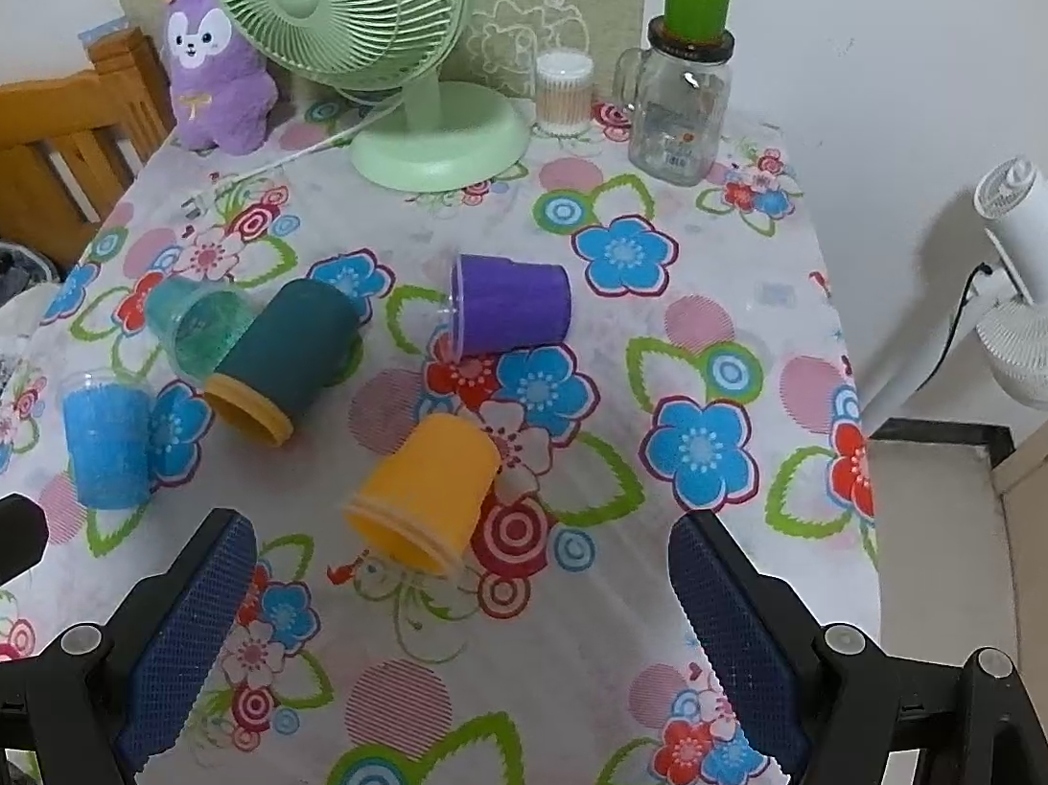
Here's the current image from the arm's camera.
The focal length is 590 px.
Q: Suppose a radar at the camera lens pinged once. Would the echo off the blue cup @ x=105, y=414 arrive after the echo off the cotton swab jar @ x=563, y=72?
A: No
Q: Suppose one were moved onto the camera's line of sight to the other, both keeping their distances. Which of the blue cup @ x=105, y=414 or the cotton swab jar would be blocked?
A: The cotton swab jar
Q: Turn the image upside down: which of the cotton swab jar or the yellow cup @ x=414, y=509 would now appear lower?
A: The cotton swab jar
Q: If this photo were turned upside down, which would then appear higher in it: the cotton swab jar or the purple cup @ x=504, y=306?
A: The purple cup
